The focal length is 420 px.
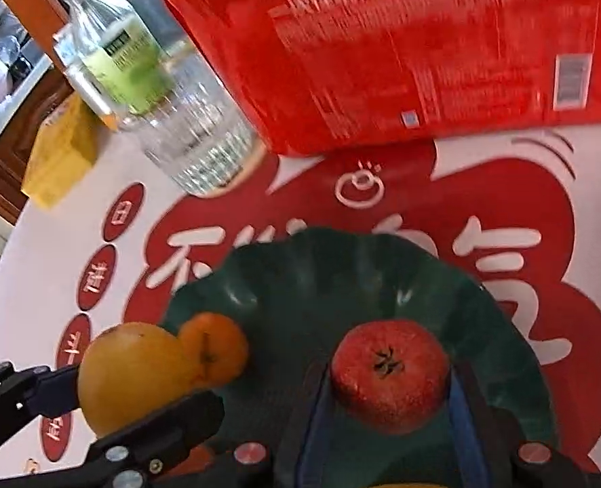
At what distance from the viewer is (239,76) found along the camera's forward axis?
0.236m

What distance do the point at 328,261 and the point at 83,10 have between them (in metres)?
0.360

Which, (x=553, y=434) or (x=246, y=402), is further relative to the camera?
(x=246, y=402)

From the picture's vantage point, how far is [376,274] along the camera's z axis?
20.3 cm

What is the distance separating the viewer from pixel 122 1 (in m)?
0.344

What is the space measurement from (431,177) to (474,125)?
44 mm

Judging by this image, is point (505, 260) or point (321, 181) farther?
point (321, 181)

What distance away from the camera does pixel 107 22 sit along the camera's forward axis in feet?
1.131

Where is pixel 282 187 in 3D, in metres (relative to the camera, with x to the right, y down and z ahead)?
(-0.013, -0.040, 0.296)

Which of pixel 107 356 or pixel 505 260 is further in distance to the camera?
pixel 505 260

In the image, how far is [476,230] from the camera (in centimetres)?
21.5

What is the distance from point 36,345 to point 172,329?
225 millimetres

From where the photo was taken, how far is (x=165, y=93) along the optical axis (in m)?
0.411

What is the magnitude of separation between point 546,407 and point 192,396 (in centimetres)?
13.5

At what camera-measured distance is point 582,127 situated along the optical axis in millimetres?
217

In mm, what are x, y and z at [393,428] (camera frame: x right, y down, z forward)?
(25, 52, 107)

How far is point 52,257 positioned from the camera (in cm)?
40.9

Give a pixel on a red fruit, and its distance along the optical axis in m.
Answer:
[391,375], 0.105 m
